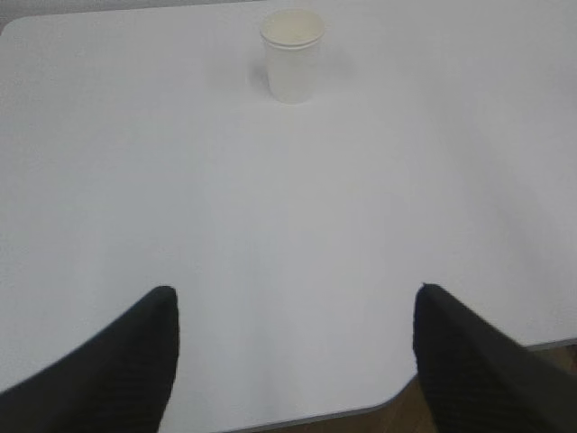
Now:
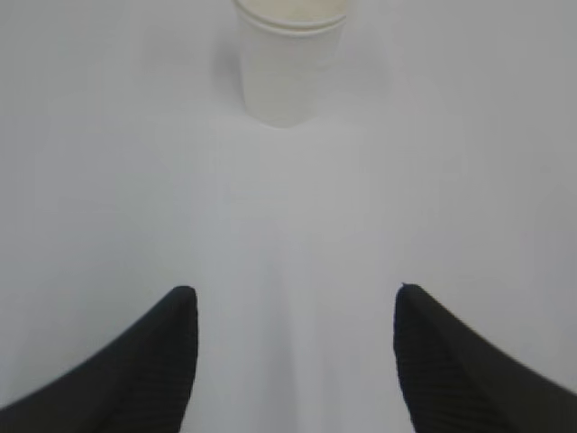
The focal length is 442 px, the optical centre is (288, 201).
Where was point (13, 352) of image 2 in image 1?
[176, 212]
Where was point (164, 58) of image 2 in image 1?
[221, 73]
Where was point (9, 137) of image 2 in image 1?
[147, 122]
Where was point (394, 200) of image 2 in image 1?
[360, 134]
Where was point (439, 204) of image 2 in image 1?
[386, 134]
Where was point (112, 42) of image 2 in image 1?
[189, 68]
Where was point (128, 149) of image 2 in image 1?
[210, 122]
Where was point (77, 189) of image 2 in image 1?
[188, 144]
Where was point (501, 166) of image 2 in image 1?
[424, 111]
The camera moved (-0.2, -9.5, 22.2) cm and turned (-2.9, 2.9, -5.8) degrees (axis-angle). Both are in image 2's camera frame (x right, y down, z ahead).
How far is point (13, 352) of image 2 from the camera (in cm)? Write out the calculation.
Same point in image 1: (176, 212)
Lens distortion: small
Corrected for the turn = (176, 212) rotated by (2.9, -2.9, 5.8) degrees = (152, 177)
Parallax in y = 177 - 352 = -175 px
Pixels from centre = 177 - 201 = -24 px
Depth = (focal length · move down - pixels from centre · move ahead) / parallax = (442 · (-9.5) - (-24) · 22.2) / (-175) = (-4199 - (-532.8)) / (-175) = -3666.2 / (-175) = 20.9 cm
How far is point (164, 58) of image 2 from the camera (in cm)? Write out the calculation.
Same point in image 1: (221, 73)
Lens distortion: small
Corrected for the turn = (221, 73) rotated by (2.9, -2.9, 5.8) degrees = (211, 40)
Parallax in x = 211 - 164 = 47 px
Pixels from centre = 211 - 288 = -77 px
Depth = (focal length · move right - pixels from centre · move ahead) / parallax = (442 · (-0.2) - (-77) · 22.2) / 47 = (-88.4 - (-1709.4)) / 47 = 1621 / 47 = 34.5 cm
